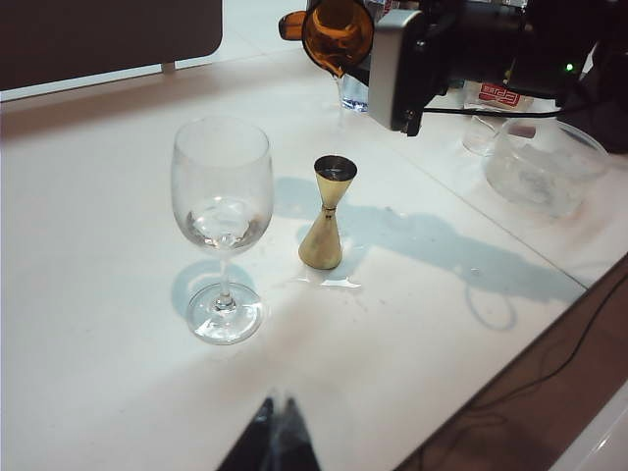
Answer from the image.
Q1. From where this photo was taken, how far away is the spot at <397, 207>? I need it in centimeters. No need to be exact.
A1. 60cm

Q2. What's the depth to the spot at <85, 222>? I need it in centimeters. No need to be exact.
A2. 50cm

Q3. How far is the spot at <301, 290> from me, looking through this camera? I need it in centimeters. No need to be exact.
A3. 48cm

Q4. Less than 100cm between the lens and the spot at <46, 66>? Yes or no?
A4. yes

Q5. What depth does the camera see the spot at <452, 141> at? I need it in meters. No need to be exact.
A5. 0.75m

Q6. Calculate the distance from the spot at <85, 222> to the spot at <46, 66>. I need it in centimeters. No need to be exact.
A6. 28cm

